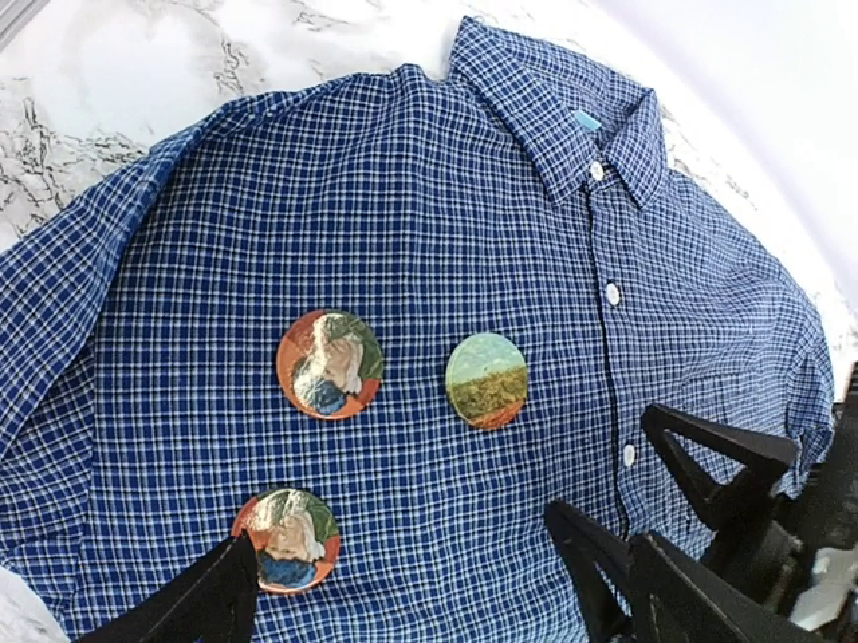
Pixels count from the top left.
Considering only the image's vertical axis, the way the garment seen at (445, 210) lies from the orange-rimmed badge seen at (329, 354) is up.
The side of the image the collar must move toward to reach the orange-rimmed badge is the left.
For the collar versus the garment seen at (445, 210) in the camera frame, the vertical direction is up.
